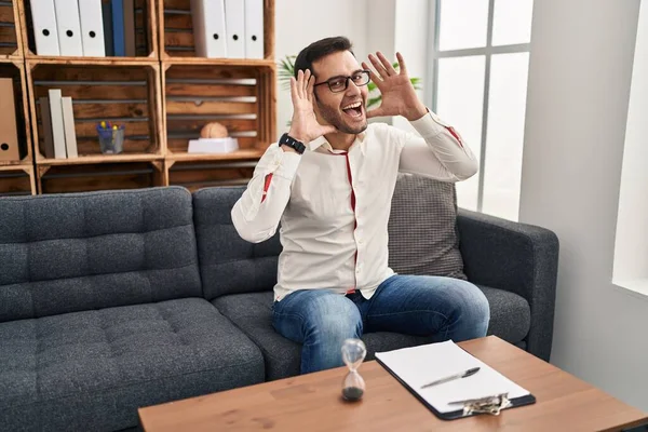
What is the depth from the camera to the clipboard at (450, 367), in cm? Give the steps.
Edge pixels: (375, 354), (535, 402)
Actual size across the view ≈ 33.0 cm
Apparent size = √((535 - 375)² + (402 - 354)²) = 167 px
Focal length ≈ 630 px
Depth = focal length × actual size / apparent size = 630 × 33.0 / 167 = 124.5 cm
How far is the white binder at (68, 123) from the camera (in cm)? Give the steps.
Edge pixels: (66, 96), (72, 158)
Actual size across the view ≈ 26.5 cm
Apparent size = √((72 - 66)² + (158 - 96)²) = 62 px
Depth = focal length × actual size / apparent size = 630 × 26.5 / 62 = 269.3 cm
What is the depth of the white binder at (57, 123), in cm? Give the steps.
Edge pixels: (54, 88), (59, 158)
Actual size across the view ≈ 29.9 cm
Apparent size = √((59 - 54)² + (158 - 88)²) = 70 px
Depth = focal length × actual size / apparent size = 630 × 29.9 / 70 = 269.1 cm
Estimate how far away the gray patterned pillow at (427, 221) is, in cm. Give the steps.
Edge pixels: (428, 179), (428, 275)
Actual size across the view ≈ 36.2 cm
Apparent size = 275 - 179 = 96 px
Depth = focal length × actual size / apparent size = 630 × 36.2 / 96 = 237.6 cm
